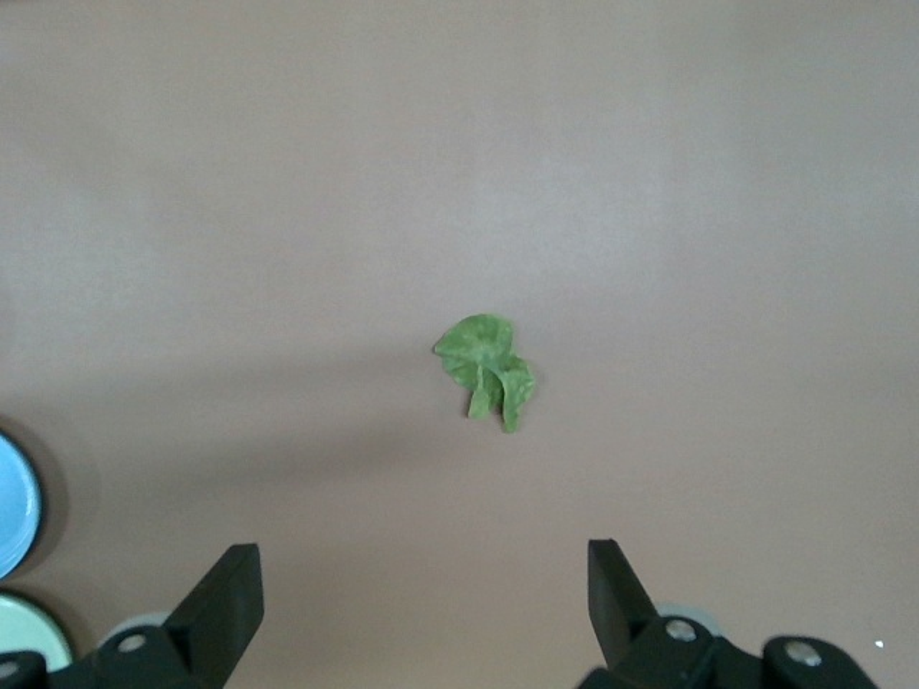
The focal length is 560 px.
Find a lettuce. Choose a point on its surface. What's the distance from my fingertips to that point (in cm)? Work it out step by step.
Where the fingertips would meet: at (426, 549), depth ~ 16.4 cm
Lettuce: at (486, 372), depth ~ 58.1 cm
Forward = object depth - fingertip depth = 58.1 - 16.4 = 41.7 cm
Right of the fingertips ~ 3.5 cm
Down from the fingertips ~ -3.3 cm
Distance = sqrt(forward**2 + right**2 + down**2) = sqrt(41.7**2 + 3.5**2 + (-3.3)**2) = 42.0 cm
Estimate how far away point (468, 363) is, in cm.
58.8
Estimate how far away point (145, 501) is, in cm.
61.3
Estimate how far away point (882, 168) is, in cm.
57.6
